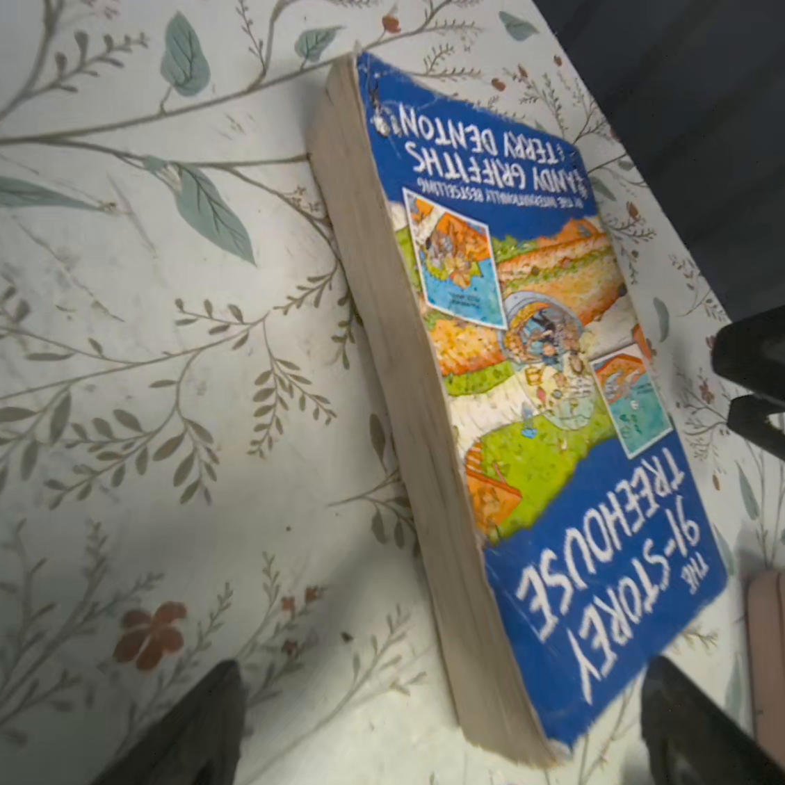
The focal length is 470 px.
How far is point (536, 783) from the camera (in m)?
0.153
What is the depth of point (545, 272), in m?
0.181
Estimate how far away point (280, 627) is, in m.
0.126
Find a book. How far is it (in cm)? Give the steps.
Pixel: (571, 560)
Endpoints: (446, 97), (607, 704)
Apparent span = sqrt((607 - 446)^2 + (704 - 97)^2) = 628 px
True span ≈ 19.5 cm
Distance = focal length * true span / apparent span = 470 * 19.5 / 628 = 14.6 cm
